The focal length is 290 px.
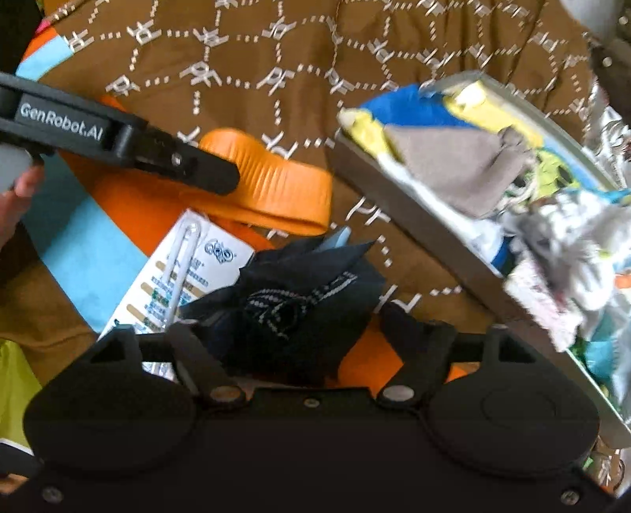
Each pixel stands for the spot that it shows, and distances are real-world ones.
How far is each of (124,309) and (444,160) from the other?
230mm

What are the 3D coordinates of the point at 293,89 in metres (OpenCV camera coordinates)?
(-0.022, -0.129, 0.219)

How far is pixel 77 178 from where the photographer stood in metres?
0.16

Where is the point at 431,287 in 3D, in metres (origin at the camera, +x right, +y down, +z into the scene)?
(0.068, 0.026, 0.169)

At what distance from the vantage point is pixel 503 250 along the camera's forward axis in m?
0.15

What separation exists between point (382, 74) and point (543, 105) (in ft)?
0.66

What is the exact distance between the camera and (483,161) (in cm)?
19.2

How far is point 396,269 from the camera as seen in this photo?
0.579 feet

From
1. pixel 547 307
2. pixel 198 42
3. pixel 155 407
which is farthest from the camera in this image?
pixel 198 42

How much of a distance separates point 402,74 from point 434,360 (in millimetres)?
304

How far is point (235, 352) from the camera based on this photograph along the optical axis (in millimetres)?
135

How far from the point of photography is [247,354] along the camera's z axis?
0.446 ft

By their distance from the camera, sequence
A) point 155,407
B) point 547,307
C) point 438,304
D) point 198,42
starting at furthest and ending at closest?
point 198,42
point 438,304
point 547,307
point 155,407

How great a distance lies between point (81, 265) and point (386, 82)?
1.038 ft

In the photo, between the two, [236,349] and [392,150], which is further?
[392,150]

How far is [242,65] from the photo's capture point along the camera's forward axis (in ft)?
0.73

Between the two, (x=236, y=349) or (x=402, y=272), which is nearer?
(x=236, y=349)

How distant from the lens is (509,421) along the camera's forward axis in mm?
41

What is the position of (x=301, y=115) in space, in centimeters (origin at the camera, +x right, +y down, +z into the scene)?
(-1.4, -10.4, 22.0)

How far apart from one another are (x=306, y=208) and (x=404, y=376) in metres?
0.13

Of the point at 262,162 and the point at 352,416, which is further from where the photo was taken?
the point at 262,162

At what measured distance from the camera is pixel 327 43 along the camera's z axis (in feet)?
0.79

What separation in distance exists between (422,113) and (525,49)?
0.20 m
